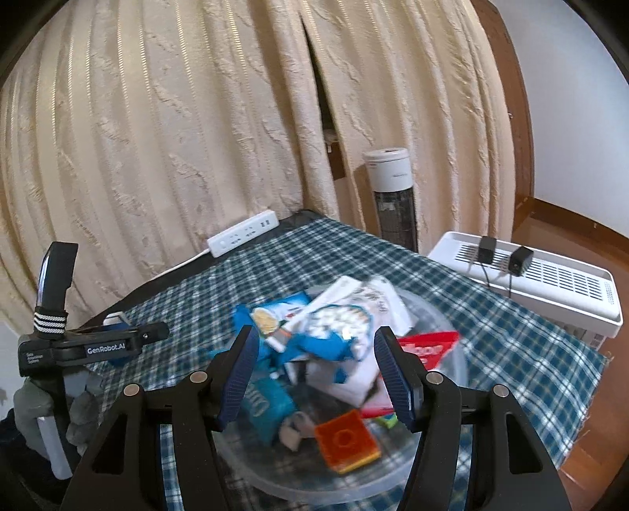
the spot at (251,160) observed depth	514 mm.
the spot at (421,115) camera distance	630 mm.
viewer distance to the spot at (304,372)	185 mm.
closest between the spot at (245,222) and the spot at (401,453)	The spot at (401,453).
distant one of the spot at (414,100), the spot at (204,155)	The spot at (414,100).
line length the spot at (401,453) to the spot at (414,100)	863 mm.
estimated 3D distance, the spot at (421,115) to the spot at (251,160)	571 mm.
